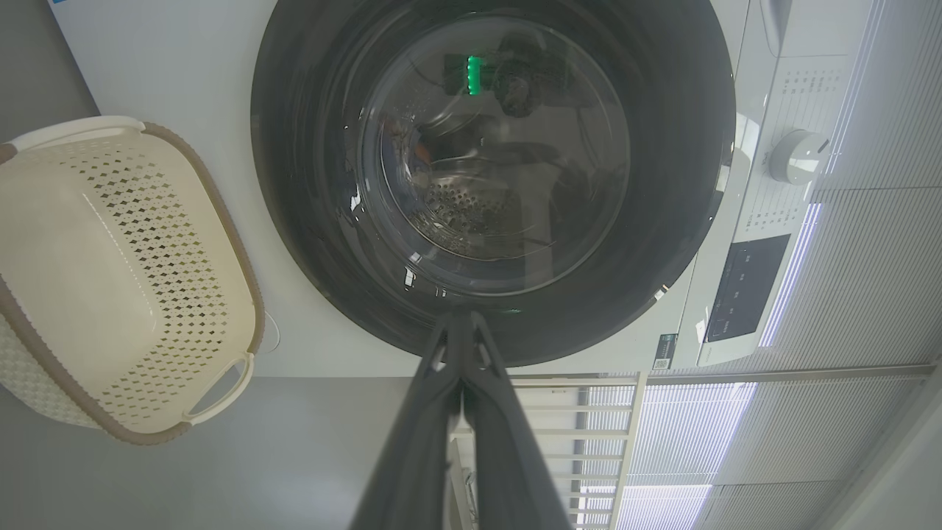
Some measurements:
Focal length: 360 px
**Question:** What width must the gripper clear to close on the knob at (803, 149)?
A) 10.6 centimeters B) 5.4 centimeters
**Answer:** B)

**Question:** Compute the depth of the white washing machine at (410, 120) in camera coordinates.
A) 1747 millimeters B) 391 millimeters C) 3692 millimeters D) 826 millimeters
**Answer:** B)

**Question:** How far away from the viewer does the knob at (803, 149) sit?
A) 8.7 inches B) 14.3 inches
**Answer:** B)

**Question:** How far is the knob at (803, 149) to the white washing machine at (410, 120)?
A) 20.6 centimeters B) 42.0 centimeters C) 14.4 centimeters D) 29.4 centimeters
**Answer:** B)

